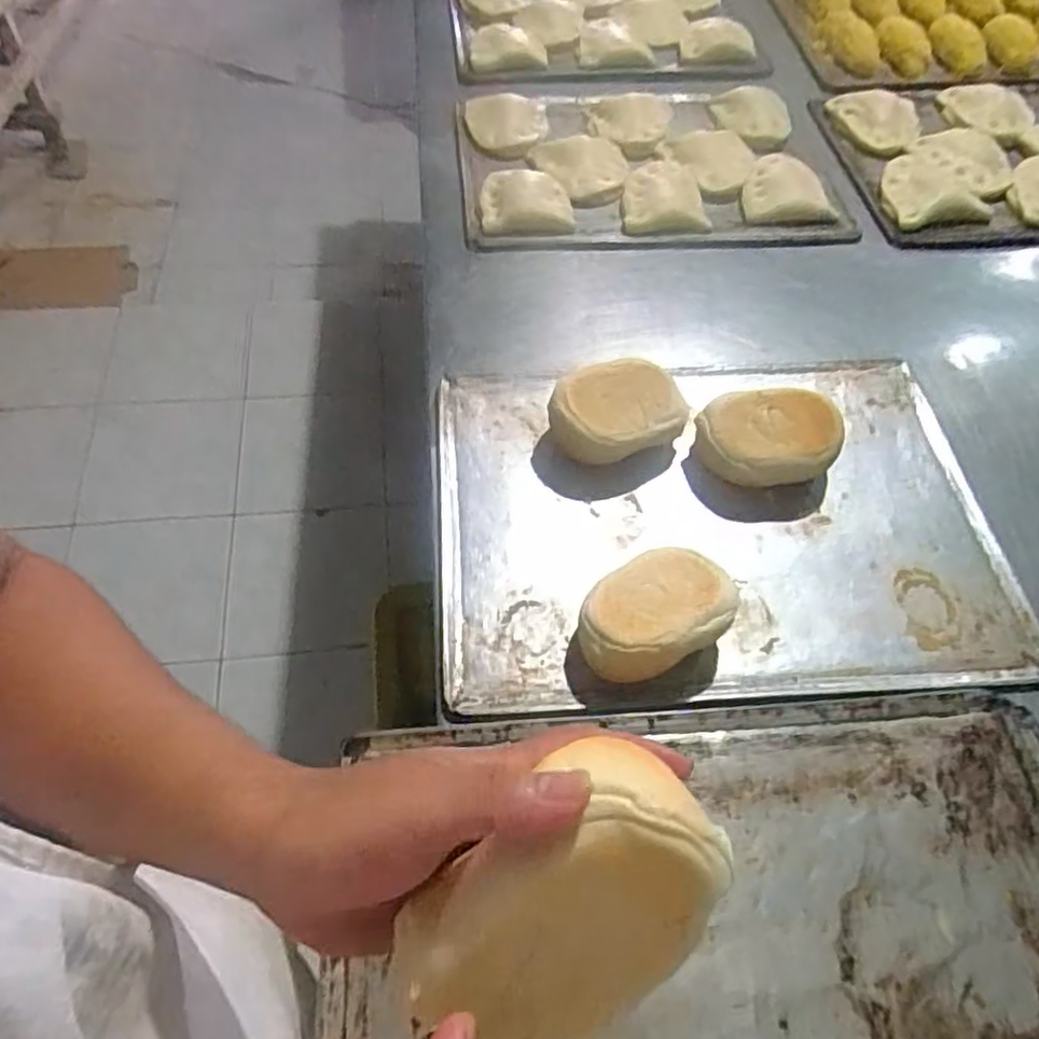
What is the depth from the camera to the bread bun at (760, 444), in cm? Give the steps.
Edges: (695, 438), (845, 438)
Real span parallel to the image plane: about 12.7 cm
Apparent span = 845 - 695 = 150 px
Focal length: about 730 px
Distance = focal length * real span / apparent span = 730 * 12.7 / 150 = 61.8 cm
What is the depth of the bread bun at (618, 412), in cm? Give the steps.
Edges: (548, 412), (689, 412)
Real span parallel to the image plane: about 12.1 cm
Apparent span = 689 - 548 = 141 px
Distance = focal length * real span / apparent span = 730 * 12.1 / 141 = 62.6 cm
